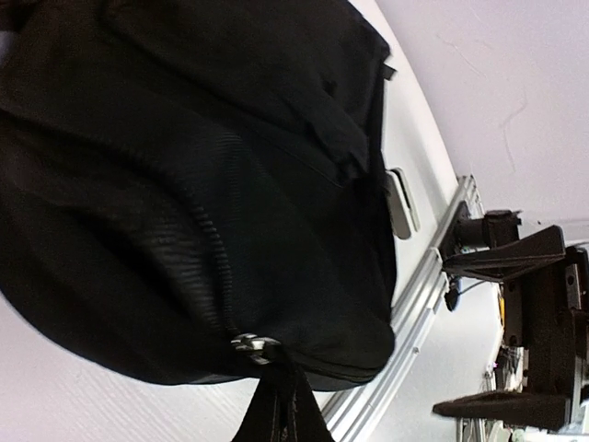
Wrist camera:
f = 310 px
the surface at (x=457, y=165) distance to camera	0.685 m.
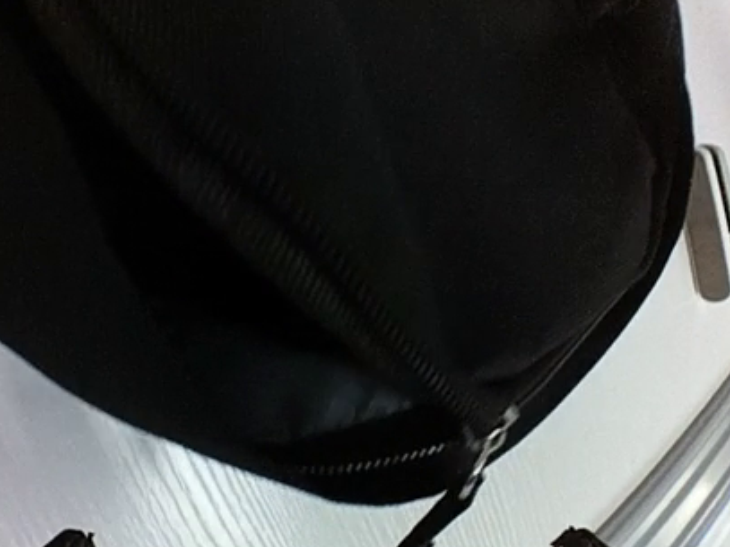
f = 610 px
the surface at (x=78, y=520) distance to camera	0.174 m.
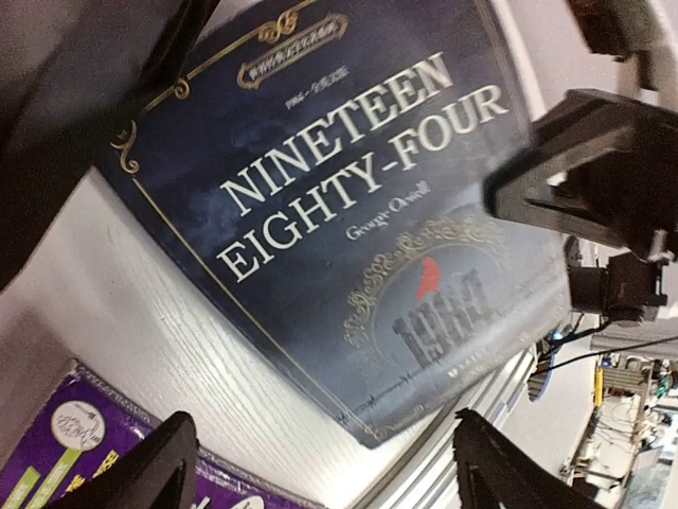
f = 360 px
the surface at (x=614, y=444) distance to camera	1.912 m.
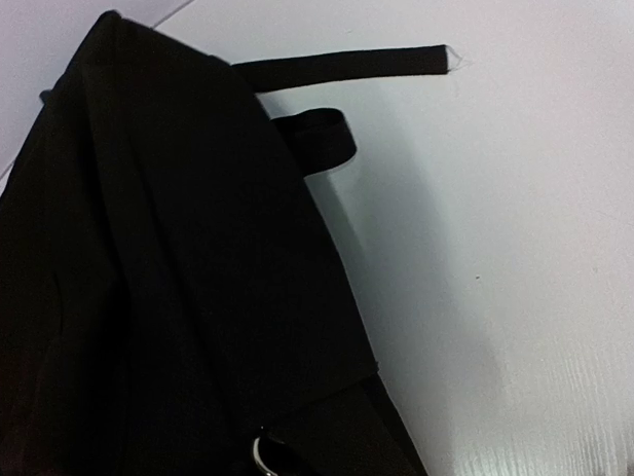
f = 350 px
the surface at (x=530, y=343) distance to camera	0.152 m.
